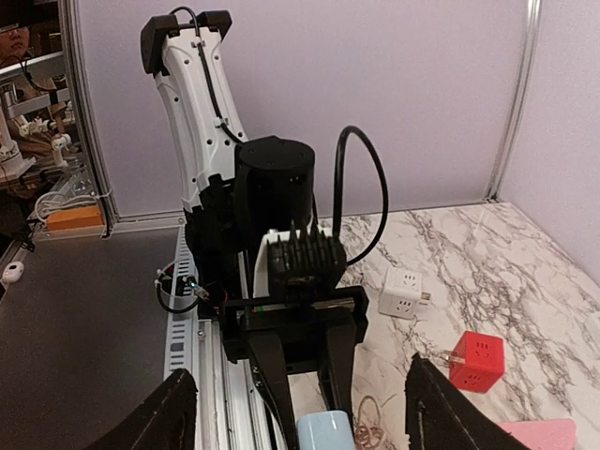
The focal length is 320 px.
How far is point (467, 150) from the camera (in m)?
0.768
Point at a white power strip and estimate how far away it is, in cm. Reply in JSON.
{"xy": [403, 294], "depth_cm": 43.8}
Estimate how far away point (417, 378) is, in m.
0.084
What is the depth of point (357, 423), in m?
0.331
